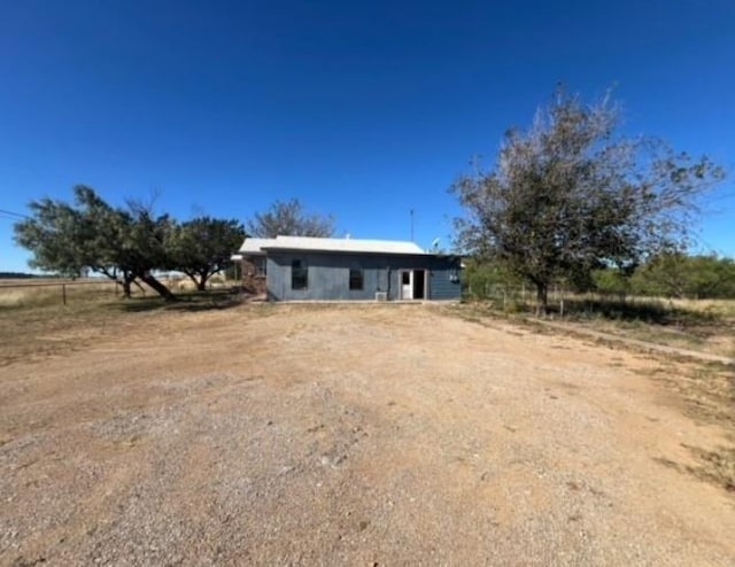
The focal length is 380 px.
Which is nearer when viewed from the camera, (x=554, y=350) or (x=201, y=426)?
(x=201, y=426)

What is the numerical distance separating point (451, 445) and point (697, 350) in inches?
301

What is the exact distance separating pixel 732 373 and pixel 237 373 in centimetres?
796

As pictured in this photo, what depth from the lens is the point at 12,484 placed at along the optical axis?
105 inches

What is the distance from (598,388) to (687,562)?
3.53m

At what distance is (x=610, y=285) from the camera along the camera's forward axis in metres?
23.0

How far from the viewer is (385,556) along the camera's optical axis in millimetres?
2061

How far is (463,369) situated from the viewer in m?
6.21

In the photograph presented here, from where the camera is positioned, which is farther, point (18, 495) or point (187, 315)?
point (187, 315)

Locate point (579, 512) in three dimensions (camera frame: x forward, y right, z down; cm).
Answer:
(246, 138, 150)

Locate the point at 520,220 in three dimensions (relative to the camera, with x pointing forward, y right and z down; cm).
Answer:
(1298, 529, -216)

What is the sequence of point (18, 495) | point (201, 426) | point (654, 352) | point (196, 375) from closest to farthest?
point (18, 495)
point (201, 426)
point (196, 375)
point (654, 352)

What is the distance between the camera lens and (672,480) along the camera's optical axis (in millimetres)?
2885

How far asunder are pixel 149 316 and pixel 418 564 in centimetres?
1399

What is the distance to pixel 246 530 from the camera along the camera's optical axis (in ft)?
7.34

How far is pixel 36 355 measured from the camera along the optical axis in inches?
279

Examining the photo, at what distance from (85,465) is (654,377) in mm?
7384

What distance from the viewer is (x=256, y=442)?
11.2 feet

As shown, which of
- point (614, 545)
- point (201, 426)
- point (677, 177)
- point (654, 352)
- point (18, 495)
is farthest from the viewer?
point (677, 177)

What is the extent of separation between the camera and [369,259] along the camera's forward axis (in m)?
19.5

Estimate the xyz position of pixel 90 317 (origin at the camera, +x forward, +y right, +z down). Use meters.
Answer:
(12.86, -9.49, 1.16)

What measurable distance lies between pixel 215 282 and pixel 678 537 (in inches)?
1532

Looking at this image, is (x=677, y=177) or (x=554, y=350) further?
(x=677, y=177)
